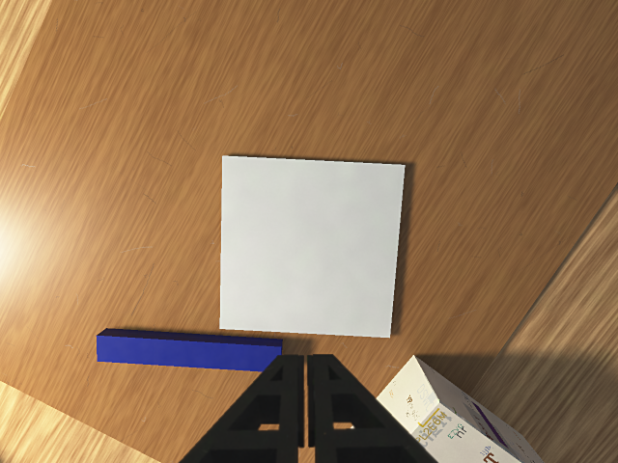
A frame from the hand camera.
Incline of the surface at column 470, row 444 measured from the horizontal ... 0°
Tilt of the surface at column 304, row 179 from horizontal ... 0°
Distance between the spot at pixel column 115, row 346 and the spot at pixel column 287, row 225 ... 123 mm
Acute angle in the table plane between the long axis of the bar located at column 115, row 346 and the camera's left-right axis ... 3°
